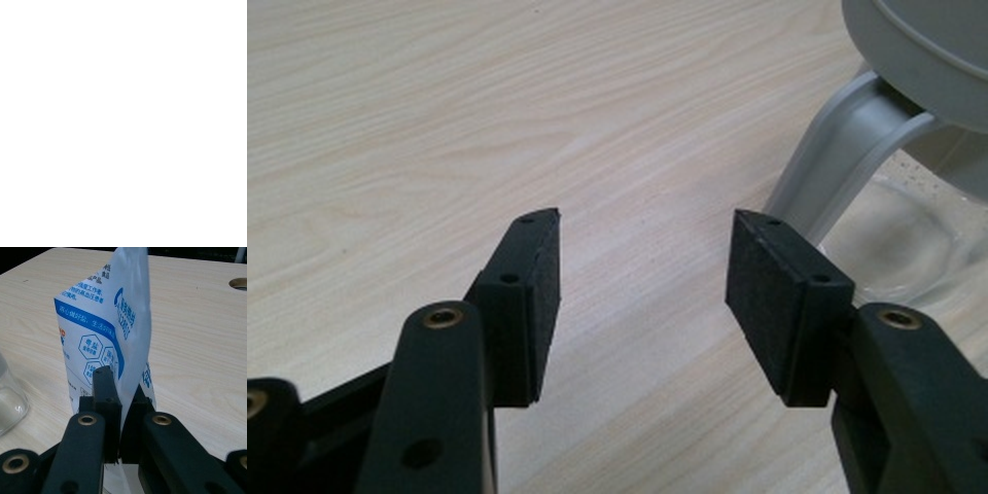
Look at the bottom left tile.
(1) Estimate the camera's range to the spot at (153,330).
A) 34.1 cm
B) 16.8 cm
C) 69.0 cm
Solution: A
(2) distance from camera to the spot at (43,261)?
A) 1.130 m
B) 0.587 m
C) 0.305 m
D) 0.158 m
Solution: B
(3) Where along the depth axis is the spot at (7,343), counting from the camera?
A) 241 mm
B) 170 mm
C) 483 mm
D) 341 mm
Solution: D
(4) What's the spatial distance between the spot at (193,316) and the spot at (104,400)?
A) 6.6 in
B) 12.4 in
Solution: B
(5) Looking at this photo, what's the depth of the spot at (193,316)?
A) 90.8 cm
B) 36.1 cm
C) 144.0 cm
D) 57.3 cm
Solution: B
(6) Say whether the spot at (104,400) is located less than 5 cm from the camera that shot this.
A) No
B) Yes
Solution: A
